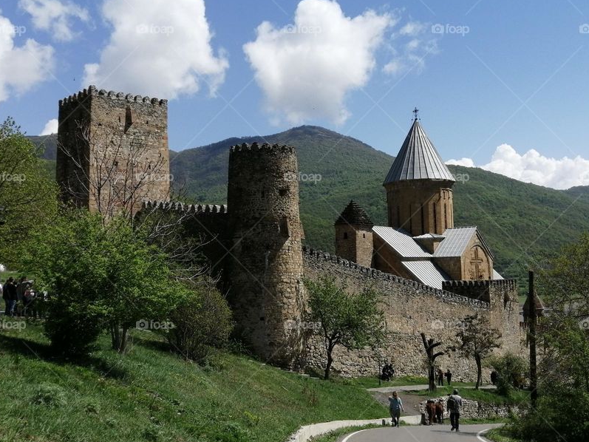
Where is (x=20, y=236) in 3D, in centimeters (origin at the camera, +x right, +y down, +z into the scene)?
(-750, 42, 1854)

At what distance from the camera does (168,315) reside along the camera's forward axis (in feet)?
65.7

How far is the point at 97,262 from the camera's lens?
1383cm

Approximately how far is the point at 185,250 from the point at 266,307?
12.1 ft

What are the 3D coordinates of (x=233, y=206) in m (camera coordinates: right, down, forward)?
(-2.29, -0.54, 25.65)

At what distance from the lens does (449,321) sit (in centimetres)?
3985

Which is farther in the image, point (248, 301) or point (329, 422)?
point (248, 301)

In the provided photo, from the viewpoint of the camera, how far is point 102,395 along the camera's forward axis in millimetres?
11269

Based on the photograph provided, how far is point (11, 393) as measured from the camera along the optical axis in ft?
30.3

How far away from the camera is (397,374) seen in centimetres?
3384

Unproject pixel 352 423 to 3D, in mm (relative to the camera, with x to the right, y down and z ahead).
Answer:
(1794, 6314, 21160)

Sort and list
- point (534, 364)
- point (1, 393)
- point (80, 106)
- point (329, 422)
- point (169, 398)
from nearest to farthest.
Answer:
point (1, 393)
point (169, 398)
point (329, 422)
point (534, 364)
point (80, 106)

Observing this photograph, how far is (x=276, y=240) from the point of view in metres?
25.3

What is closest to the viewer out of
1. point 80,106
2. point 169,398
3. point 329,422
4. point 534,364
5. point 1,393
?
point 1,393

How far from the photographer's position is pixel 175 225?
24633 millimetres

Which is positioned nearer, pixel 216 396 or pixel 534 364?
pixel 216 396

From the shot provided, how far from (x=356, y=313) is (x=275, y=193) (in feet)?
19.1

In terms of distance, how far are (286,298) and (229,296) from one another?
2.13 m

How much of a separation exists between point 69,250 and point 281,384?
32.3 feet

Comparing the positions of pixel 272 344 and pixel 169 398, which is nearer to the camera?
pixel 169 398

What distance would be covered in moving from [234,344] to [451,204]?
35.2m

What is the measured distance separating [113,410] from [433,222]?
44.8 m

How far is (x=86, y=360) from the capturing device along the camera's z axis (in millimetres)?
13869
